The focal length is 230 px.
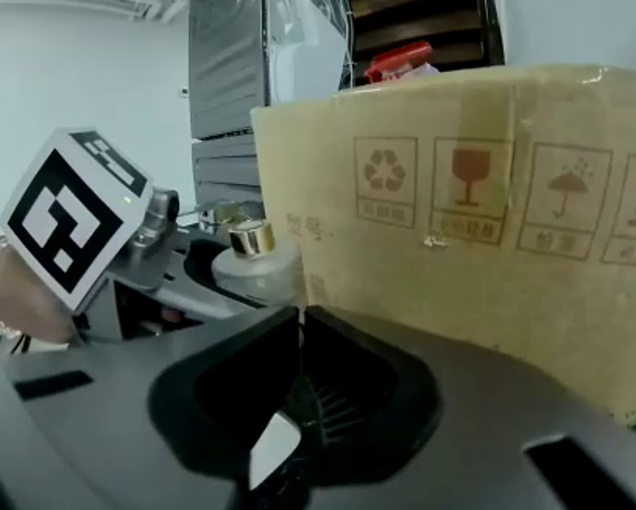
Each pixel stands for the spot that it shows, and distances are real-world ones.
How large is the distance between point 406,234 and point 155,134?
2558mm

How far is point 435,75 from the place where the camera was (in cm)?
11.4

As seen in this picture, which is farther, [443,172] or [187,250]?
[187,250]

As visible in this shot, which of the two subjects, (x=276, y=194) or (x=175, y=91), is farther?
(x=175, y=91)

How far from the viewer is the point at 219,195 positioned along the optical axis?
817mm

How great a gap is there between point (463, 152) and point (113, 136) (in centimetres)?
252.7

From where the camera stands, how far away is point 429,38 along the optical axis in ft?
3.88

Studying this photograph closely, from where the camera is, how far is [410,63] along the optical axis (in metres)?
0.30

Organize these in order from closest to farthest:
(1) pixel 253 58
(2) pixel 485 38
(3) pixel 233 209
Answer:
(3) pixel 233 209 < (1) pixel 253 58 < (2) pixel 485 38

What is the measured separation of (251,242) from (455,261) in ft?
0.48

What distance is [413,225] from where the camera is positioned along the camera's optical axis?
0.17 m

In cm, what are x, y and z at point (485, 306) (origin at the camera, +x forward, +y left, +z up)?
(16.9, -12.9, -4.5)

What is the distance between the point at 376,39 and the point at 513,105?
2023 mm

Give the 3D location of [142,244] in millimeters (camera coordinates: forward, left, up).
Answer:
(120, 103, 2)

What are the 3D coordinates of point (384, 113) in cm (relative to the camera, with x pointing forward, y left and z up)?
(14.2, -4.8, 9.7)

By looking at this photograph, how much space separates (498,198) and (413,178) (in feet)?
0.19

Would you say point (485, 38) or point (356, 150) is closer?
point (356, 150)

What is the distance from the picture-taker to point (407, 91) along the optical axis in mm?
125

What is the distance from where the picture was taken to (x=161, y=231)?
139 mm

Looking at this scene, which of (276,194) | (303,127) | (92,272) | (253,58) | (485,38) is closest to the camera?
(92,272)

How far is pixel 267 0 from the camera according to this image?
42.3 cm

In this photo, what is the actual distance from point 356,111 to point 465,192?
9.7cm

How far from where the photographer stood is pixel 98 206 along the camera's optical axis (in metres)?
0.08
